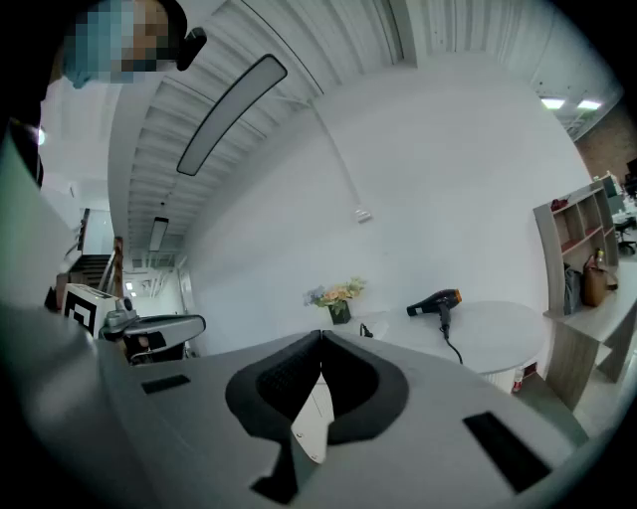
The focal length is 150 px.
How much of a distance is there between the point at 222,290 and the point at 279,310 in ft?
3.295

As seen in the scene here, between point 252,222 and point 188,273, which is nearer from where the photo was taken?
point 252,222

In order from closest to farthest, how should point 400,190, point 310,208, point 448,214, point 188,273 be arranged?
point 448,214
point 400,190
point 310,208
point 188,273

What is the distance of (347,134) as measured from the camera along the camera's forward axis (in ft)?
3.063

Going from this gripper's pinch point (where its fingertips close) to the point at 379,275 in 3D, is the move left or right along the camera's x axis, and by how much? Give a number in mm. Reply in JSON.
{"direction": "right", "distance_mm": 356}

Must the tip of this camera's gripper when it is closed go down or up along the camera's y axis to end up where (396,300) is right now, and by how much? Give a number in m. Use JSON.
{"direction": "down", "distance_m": 0.212}

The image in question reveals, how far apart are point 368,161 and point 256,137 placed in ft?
4.513

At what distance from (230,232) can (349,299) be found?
59.12 inches

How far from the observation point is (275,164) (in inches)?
50.21

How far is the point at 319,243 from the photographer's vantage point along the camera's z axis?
102.8 cm

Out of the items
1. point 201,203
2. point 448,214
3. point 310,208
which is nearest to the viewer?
point 448,214

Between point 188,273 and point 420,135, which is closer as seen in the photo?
point 420,135

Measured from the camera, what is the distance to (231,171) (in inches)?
66.27

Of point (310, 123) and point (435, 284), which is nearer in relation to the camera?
point (435, 284)

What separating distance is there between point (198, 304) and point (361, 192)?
2984 mm

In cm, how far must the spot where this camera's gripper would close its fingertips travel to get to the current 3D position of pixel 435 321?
65.1

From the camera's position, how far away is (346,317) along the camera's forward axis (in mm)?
863

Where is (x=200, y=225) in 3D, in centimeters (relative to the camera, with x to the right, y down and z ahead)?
(-199.3, -49.2, 210.2)

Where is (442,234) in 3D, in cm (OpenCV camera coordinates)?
(66.0, -11.0, 67.5)

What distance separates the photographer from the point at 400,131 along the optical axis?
0.758m

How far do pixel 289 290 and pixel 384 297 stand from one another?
703 mm

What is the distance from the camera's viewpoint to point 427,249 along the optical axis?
2.345ft

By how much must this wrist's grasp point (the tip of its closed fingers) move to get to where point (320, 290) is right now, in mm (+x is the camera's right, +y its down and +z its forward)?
(13, 160, 758)

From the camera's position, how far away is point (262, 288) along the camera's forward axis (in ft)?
4.262

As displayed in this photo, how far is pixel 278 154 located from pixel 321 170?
0.585 metres

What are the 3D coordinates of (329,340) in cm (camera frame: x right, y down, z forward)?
(0.7, 5.9, 9.4)

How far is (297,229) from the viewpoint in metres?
1.126
